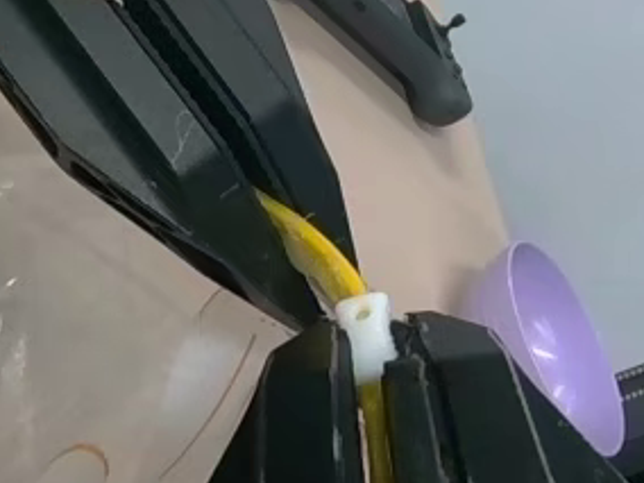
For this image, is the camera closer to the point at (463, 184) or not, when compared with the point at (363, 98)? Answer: no
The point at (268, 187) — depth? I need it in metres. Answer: 0.112
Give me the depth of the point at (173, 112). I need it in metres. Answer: 0.108
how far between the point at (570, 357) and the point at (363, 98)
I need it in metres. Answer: 0.194
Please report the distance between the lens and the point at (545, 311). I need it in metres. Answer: 0.526
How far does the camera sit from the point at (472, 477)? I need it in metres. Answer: 0.067
